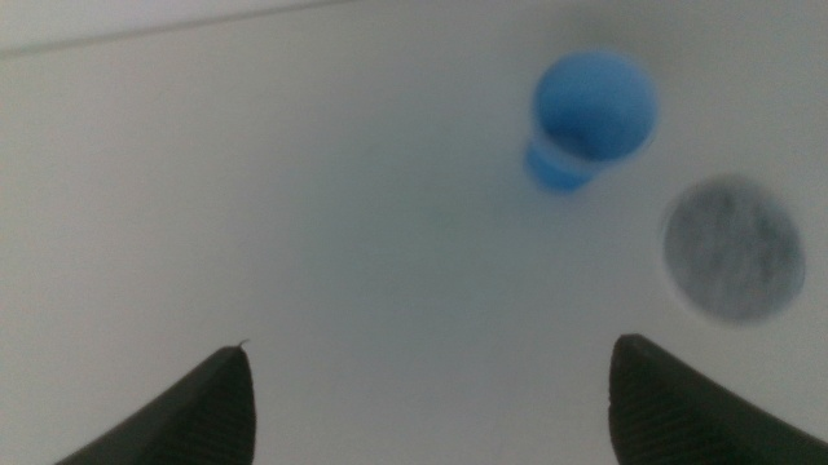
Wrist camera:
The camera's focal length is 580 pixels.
The width across the mat works out to nine centimetres.
